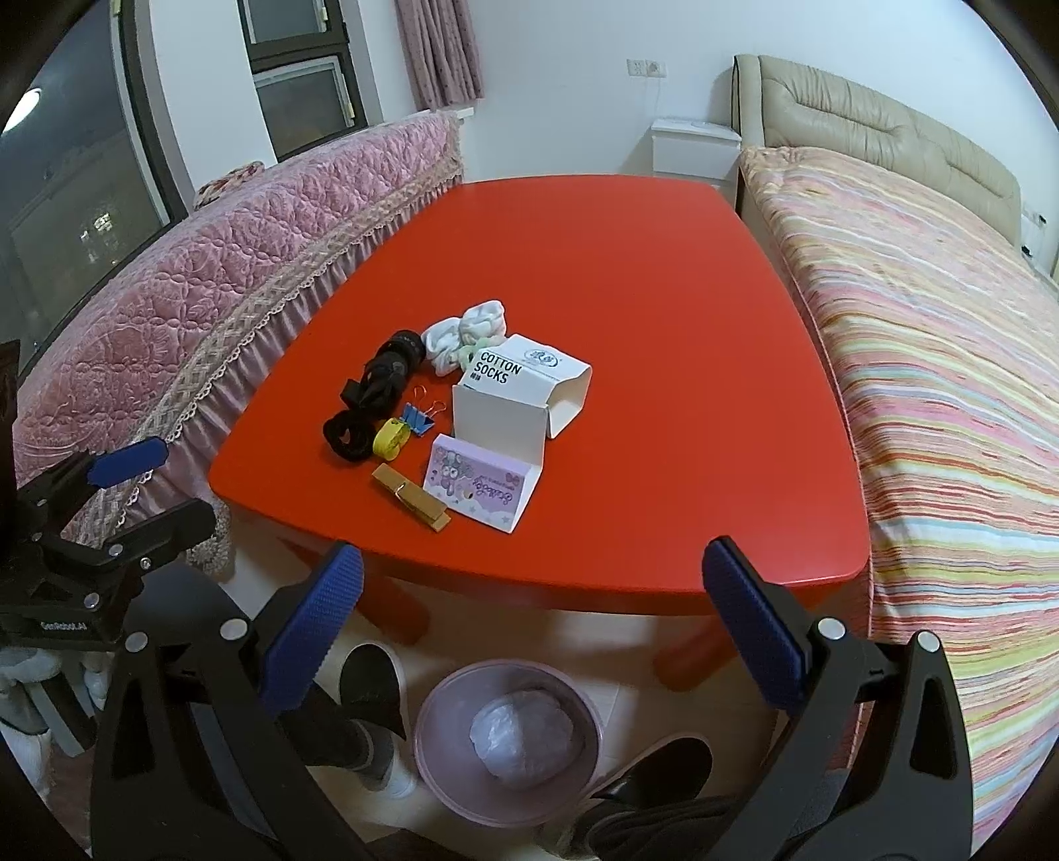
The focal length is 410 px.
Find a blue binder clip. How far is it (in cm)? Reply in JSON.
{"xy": [415, 418], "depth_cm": 28.4}
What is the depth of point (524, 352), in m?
0.27
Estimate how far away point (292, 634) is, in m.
0.07
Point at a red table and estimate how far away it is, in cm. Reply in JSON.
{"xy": [662, 284], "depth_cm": 38.0}
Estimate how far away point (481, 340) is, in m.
0.30
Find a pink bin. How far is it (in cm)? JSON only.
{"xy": [506, 738], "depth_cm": 48.3}
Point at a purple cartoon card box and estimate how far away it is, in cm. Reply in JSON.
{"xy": [480, 487], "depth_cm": 23.2}
